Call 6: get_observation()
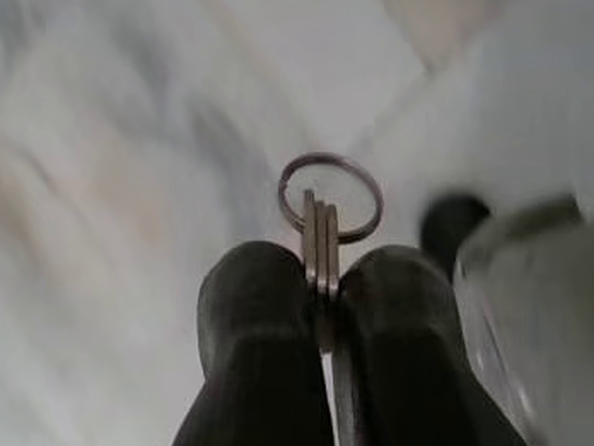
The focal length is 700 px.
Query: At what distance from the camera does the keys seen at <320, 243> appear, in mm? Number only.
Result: 104
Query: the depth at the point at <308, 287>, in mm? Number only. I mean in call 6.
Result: 96
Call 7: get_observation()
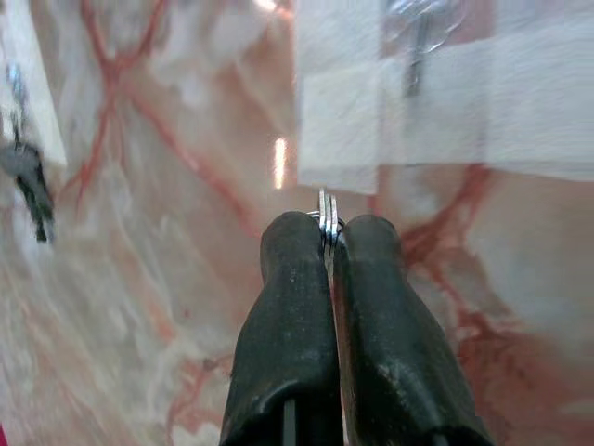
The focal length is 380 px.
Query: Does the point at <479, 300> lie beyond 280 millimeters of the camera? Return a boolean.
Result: False
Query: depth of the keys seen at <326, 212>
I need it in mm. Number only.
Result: 110
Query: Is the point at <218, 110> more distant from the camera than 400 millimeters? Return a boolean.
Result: False
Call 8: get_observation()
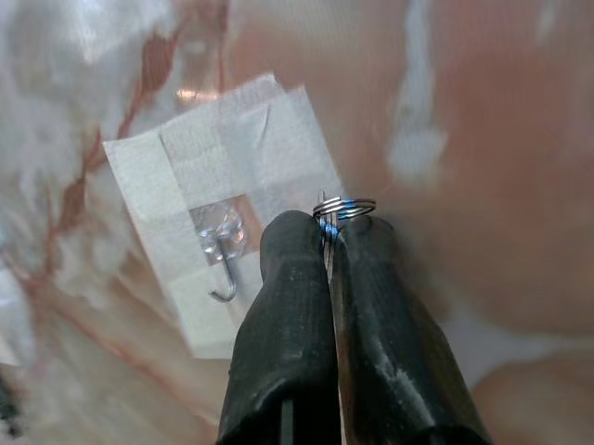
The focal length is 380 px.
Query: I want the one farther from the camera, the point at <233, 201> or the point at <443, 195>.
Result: point at <233, 201>
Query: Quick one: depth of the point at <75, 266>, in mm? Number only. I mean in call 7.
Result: 307
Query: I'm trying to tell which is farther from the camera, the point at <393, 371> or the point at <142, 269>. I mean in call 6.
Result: point at <142, 269>
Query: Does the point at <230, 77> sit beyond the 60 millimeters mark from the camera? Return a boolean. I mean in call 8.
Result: True
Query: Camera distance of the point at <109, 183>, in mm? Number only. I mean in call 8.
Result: 171
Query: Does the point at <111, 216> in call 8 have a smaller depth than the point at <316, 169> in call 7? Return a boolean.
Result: False
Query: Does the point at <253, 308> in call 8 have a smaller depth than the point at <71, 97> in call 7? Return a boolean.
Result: True
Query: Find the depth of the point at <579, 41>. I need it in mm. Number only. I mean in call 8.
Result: 85
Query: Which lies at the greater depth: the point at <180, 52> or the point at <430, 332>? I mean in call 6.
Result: point at <180, 52>
